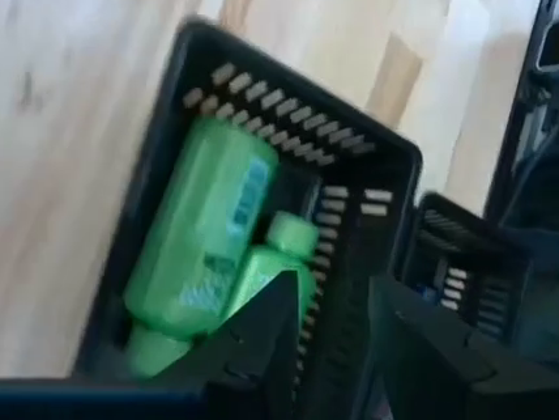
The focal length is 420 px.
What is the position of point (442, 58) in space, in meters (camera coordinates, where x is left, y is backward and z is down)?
(-0.106, -0.272, -0.098)

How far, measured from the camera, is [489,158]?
1.012ft

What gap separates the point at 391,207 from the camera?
181mm

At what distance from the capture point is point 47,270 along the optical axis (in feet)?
0.51

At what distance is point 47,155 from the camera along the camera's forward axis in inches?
6.02

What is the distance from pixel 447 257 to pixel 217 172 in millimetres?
171

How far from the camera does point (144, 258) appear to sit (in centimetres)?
15.0

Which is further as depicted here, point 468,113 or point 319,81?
point 468,113

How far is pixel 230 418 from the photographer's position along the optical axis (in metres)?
0.04

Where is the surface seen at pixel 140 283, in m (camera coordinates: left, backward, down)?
(0.049, -0.149, 0.026)

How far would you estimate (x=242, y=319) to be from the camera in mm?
76

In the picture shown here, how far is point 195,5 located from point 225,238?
0.10 metres

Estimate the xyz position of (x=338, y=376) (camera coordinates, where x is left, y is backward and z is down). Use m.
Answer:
(-0.025, -0.176, 0.070)

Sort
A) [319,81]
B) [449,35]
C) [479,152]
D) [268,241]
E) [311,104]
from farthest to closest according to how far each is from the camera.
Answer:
[479,152], [449,35], [319,81], [268,241], [311,104]

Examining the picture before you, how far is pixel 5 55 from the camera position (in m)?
0.14

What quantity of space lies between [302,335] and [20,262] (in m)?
0.12

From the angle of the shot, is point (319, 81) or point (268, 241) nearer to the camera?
point (268, 241)

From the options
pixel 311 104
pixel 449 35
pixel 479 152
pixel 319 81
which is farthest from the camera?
pixel 479 152

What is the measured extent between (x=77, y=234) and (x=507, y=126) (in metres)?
0.30

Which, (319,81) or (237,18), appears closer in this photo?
(237,18)

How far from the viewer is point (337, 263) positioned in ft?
0.63

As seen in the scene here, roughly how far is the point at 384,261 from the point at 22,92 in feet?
0.49

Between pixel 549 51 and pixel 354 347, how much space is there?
277 mm
